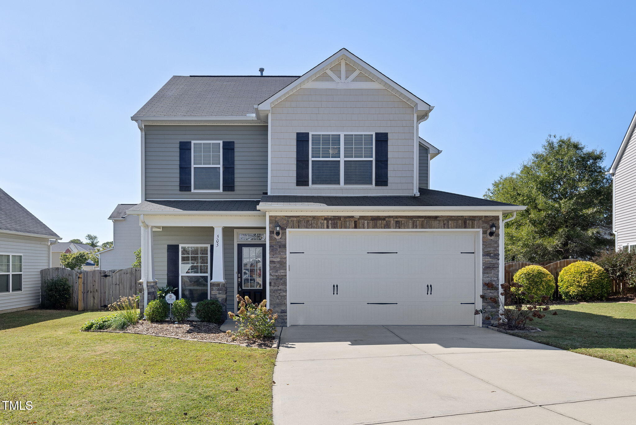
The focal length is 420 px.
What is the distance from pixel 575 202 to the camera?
28.0 meters

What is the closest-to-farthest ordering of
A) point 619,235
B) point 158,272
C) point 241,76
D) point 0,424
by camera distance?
point 0,424 → point 158,272 → point 241,76 → point 619,235

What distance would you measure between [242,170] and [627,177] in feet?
58.0

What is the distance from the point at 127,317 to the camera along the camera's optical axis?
32.5 ft

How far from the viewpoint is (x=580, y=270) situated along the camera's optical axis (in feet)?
52.4

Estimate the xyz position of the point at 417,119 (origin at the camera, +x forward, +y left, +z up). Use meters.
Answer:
(11.98, -2.87, 2.68)

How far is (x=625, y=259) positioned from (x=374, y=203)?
12.5 m

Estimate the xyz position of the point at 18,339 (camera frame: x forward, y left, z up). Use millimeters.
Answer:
(8828, 6362, -2697)

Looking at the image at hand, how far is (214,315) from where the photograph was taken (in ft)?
33.4

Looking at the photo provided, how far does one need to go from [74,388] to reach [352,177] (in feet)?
26.4

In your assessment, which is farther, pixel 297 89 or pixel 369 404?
pixel 297 89

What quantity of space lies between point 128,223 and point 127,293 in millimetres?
15481

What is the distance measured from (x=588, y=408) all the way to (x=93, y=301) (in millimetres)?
15017

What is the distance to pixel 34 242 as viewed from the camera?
52.1 ft

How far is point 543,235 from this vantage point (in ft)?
94.9

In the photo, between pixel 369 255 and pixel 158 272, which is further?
pixel 158 272

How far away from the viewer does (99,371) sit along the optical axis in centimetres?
604

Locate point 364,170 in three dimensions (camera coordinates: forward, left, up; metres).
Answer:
(11.48, -1.28, 1.16)

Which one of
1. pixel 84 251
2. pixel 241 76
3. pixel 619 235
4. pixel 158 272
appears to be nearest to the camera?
pixel 158 272

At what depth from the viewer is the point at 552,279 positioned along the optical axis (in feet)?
51.9

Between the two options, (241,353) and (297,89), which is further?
(297,89)

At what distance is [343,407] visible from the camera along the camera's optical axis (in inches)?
186

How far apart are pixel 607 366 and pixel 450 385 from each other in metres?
2.89
